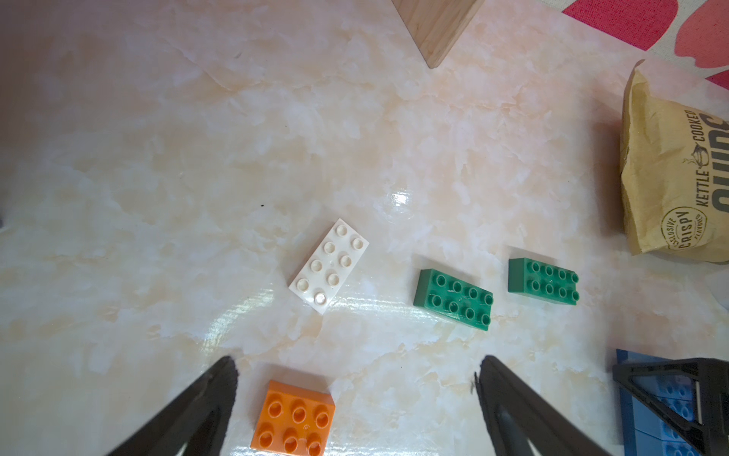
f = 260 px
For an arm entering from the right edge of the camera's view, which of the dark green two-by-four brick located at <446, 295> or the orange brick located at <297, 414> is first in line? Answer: the dark green two-by-four brick
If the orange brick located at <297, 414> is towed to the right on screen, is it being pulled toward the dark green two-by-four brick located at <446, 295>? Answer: yes
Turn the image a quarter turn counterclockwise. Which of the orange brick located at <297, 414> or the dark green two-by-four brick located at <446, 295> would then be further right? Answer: the orange brick
